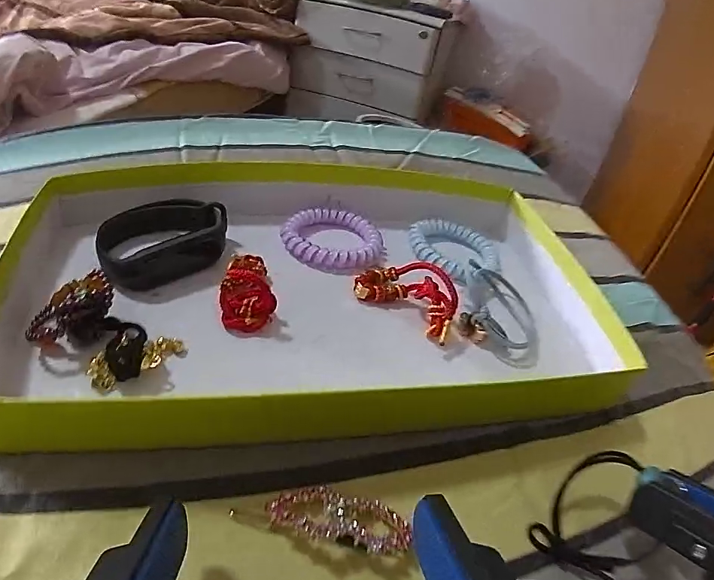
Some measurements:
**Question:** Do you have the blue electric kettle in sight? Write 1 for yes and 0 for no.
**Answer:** 0

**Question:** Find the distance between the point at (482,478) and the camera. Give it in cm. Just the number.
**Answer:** 16

